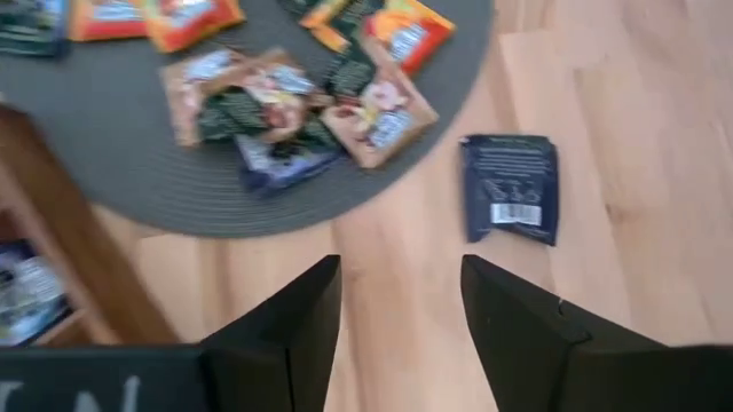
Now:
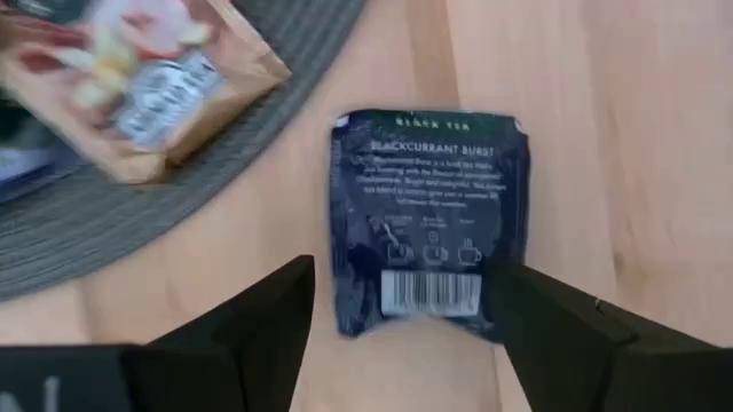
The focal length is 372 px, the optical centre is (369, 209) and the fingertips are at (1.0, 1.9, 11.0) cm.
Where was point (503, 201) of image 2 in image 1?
[547, 175]
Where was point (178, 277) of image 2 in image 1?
[382, 217]
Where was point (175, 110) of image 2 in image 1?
[392, 133]
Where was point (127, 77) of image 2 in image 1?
[374, 119]
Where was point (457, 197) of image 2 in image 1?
[525, 172]
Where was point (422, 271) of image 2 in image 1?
[511, 203]
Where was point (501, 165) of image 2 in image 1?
[544, 158]
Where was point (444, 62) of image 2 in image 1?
[511, 114]
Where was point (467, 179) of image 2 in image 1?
[528, 164]
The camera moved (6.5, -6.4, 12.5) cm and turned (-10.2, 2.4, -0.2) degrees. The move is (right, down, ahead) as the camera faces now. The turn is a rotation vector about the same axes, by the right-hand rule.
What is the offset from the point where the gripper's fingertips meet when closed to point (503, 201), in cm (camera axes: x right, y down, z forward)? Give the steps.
In image 1: (547, 175)
Lens distortion: small
With the camera's turn undone = (547, 175) rotated by (10.2, -2.4, 0.2) degrees = (534, 108)
Disparity in y = 108 - 201 = -93 px
Pixels from centre = 108 - 209 = -101 px
Depth = (focal length * move down - pixels from centre * move ahead) / disparity = (372 * (-6.4) - (-101) * 12.5) / (-93) = (-2380.8 - (-1262.5)) / (-93) = -1118.3 / (-93) = 12.0 cm
Right of the camera = (x - centre x) * depth / focal length = (503 - 369) * 12.0 / 372 = 4.3 cm
Down from the camera = (y - centre y) * depth / focal length = (201 - 209) * 12.0 / 372 = -0.3 cm
Offset = (right, down, depth) - fingertips = (4.3, -0.3, 12.0) - (1.0, 1.9, 11.0) = (3.3, -2.2, 1.0) cm
Is that point where the fingertips would close? no
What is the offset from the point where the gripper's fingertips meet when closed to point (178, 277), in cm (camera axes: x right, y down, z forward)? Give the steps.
In image 1: (382, 217)
Lens distortion: small
With the camera's turn undone = (382, 217) rotated by (10.2, -2.4, 0.2) degrees = (367, 150)
Disparity in x = 367 - 178 = 189 px
Pixels from centre = 367 - 369 = -2 px
Depth = (focal length * move right - pixels from centre * move ahead) / disparity = (372 * 6.5 - (-2) * 12.5) / 189 = (2418 - (-25)) / 189 = 2443 / 189 = 12.9 cm
Right of the camera = (x - centre x) * depth / focal length = (178 - 369) * 12.9 / 372 = -6.6 cm
Down from the camera = (y - centre y) * depth / focal length = (277 - 209) * 12.9 / 372 = 2.4 cm
Offset = (right, down, depth) - fingertips = (-6.6, 2.4, 12.9) - (1.0, 1.9, 11.0) = (-7.6, 0.5, 1.9) cm
Is that point where the fingertips would close? no
